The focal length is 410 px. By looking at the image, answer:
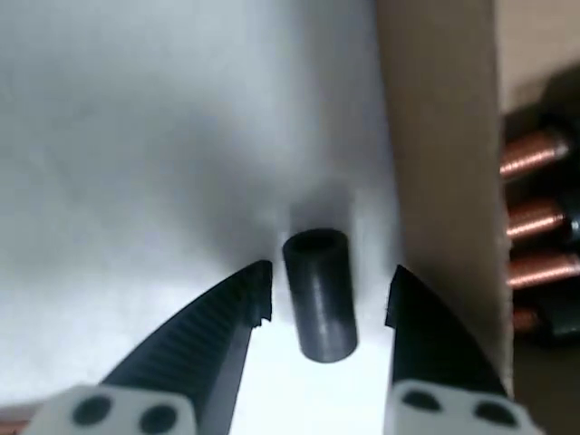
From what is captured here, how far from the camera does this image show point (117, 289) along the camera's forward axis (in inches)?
5.07

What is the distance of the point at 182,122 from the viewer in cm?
11.2

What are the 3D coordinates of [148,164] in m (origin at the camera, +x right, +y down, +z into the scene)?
(-0.042, -0.015, 0.115)

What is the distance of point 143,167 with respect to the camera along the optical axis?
0.115 meters

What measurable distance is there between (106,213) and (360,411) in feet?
0.387

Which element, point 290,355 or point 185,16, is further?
point 290,355

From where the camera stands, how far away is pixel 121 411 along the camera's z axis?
0.235ft

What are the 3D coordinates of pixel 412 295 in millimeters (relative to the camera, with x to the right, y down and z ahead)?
(33, 22, 116)

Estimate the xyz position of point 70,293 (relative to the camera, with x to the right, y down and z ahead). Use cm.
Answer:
(-7.1, 2.3, 12.7)

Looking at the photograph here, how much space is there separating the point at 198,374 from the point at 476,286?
0.067m

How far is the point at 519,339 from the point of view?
0.462 ft

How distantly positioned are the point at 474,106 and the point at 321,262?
60 millimetres

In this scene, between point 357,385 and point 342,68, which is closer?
point 342,68

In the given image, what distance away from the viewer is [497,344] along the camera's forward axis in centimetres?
9.6

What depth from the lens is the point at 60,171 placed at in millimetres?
113

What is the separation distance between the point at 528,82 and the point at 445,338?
7.6 cm

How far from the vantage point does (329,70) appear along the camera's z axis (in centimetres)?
11.2

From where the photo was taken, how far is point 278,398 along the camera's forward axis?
153 mm

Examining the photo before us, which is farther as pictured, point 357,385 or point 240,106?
point 357,385
